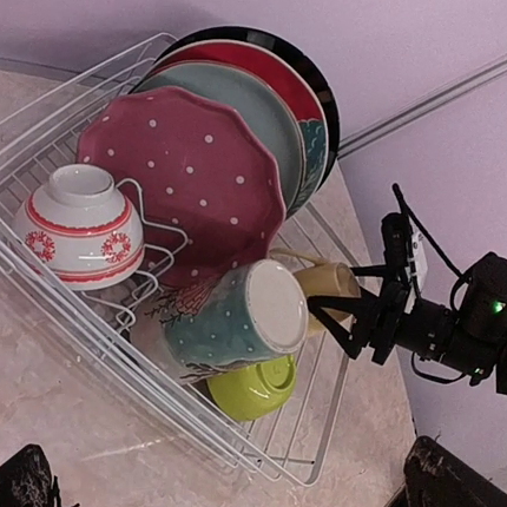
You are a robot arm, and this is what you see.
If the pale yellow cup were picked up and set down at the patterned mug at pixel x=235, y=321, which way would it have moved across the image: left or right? left
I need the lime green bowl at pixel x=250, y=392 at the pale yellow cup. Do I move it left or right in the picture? right
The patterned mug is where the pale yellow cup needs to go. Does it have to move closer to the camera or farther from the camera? closer
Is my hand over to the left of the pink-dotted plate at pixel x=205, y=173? no
